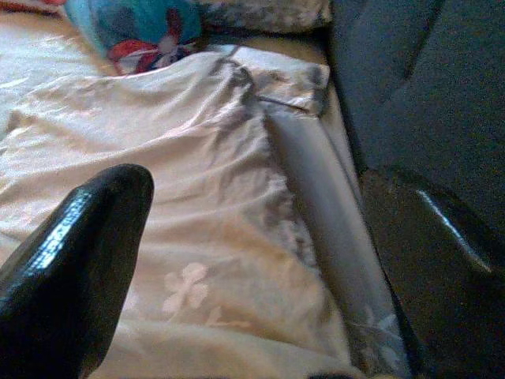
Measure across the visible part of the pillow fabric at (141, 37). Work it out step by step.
Physical span ≈ 23.4 cm
Edge pixels: (86, 37), (198, 37)
Span in the image = 198 - 86 = 112 px
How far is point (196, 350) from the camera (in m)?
0.207
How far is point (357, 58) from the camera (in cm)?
52.9
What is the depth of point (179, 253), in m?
0.267
